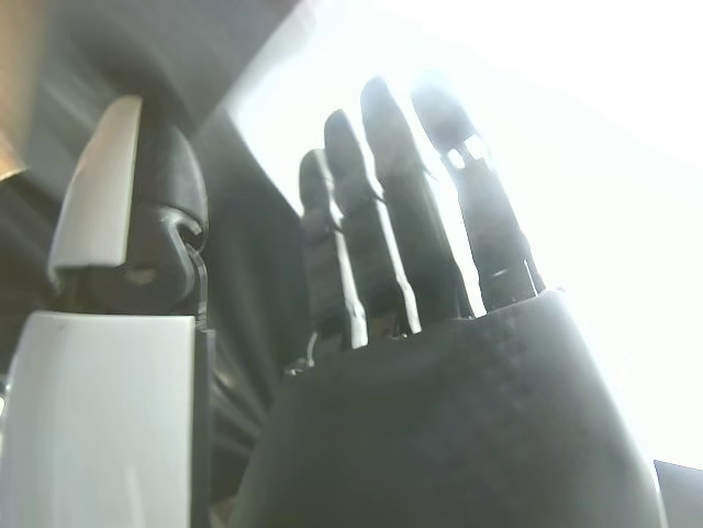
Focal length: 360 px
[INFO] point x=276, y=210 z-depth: 62.1 centimetres
